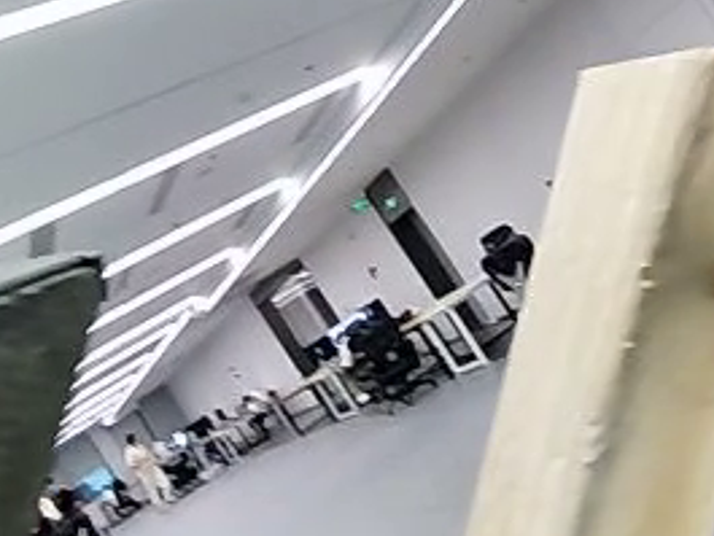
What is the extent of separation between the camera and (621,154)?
0.10 metres

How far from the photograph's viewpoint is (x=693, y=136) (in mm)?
90

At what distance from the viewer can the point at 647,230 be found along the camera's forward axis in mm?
95

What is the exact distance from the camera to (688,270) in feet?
0.31

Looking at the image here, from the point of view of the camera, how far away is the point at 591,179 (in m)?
0.11

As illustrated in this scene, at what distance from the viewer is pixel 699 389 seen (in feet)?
0.34

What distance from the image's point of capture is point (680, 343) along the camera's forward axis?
0.10 metres

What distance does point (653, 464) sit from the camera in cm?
11.5
